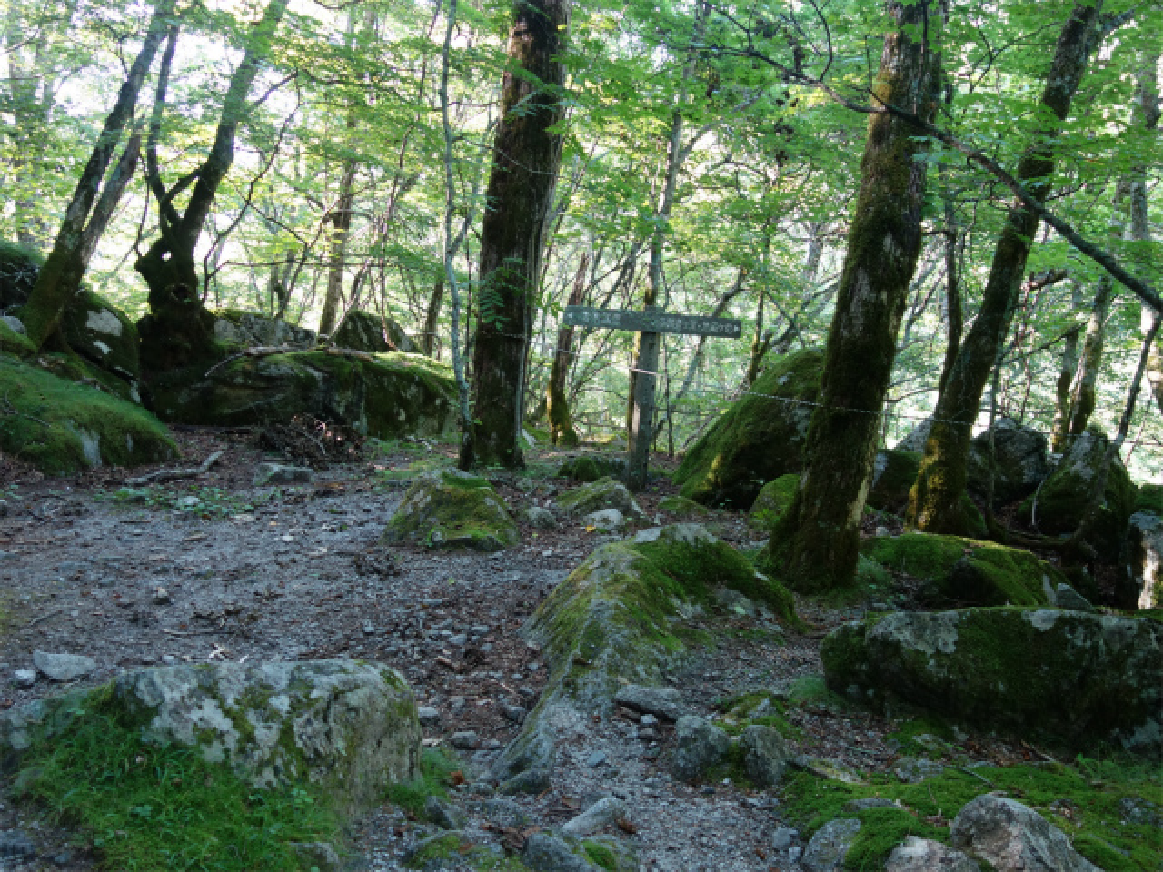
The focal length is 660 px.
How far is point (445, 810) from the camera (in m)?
2.301
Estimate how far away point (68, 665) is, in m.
3.256
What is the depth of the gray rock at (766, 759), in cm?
275.8
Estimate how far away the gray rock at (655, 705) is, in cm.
327.7
